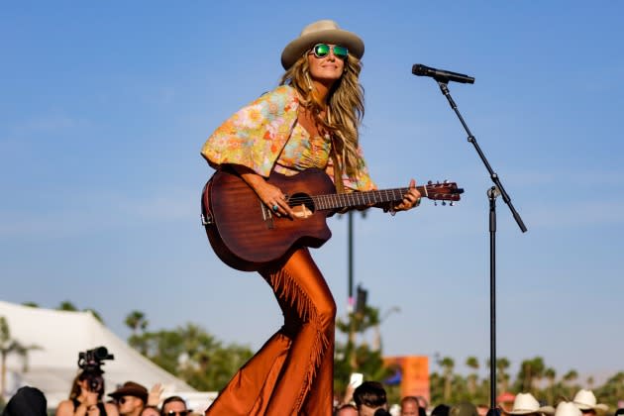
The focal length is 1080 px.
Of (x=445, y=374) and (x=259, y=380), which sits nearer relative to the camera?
(x=259, y=380)

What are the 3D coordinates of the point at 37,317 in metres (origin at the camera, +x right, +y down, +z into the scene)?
(-7.09, 2.82, 27.97)

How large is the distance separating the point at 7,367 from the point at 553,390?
3440cm

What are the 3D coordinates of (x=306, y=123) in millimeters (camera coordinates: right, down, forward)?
(-32, -491, 6285)

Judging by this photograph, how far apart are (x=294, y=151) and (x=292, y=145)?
0.04 metres

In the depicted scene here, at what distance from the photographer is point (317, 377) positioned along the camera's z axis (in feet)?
19.7

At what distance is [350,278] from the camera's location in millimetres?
32938

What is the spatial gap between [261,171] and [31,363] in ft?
73.7

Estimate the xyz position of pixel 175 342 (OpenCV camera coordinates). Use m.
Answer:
(-8.63, 8.51, 68.75)

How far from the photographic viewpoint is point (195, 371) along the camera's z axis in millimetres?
59938

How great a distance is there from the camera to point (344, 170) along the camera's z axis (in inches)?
253

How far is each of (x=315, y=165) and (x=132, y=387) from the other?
4.83 m

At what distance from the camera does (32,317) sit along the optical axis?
28.1 m

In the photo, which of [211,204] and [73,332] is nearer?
[211,204]

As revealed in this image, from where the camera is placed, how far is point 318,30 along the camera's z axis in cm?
634

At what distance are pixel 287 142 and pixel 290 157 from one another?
0.30 ft

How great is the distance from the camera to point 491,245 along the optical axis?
6.23 m

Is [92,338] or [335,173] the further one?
[92,338]

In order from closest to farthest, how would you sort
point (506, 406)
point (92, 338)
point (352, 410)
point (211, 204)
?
point (211, 204) < point (352, 410) < point (506, 406) < point (92, 338)

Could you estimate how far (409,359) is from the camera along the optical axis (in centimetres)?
4275

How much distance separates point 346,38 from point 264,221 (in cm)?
125

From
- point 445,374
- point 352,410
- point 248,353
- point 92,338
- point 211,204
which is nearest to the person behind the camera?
point 211,204

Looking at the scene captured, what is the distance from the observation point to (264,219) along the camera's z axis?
5.85 meters
